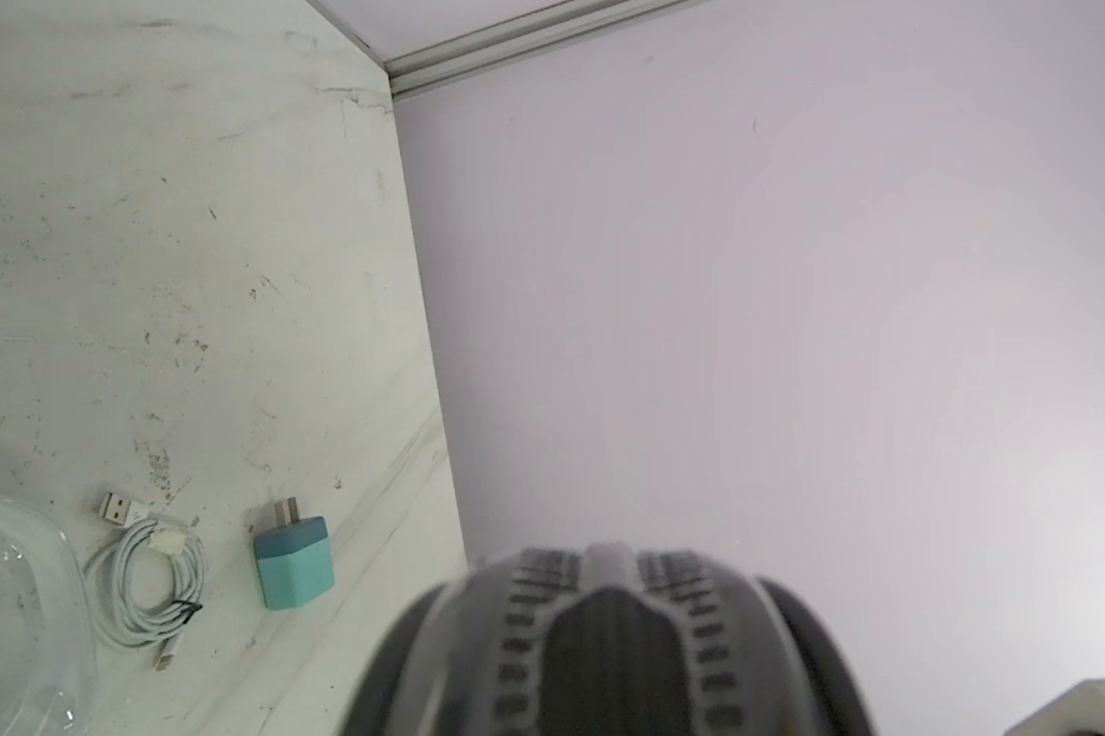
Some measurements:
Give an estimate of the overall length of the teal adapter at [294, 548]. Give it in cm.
6.4 cm
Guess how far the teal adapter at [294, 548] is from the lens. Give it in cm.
42.0 cm
